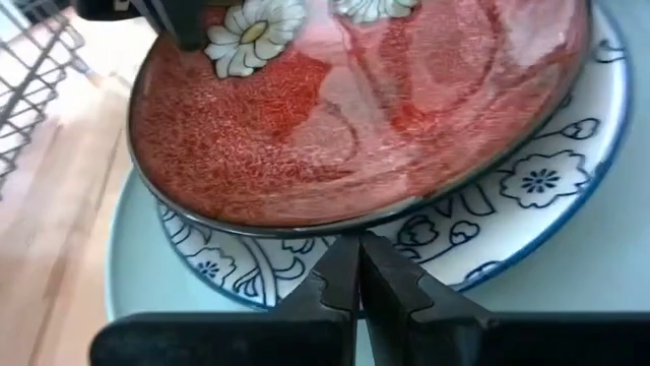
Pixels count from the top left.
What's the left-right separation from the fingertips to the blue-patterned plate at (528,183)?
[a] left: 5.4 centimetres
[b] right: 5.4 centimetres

b

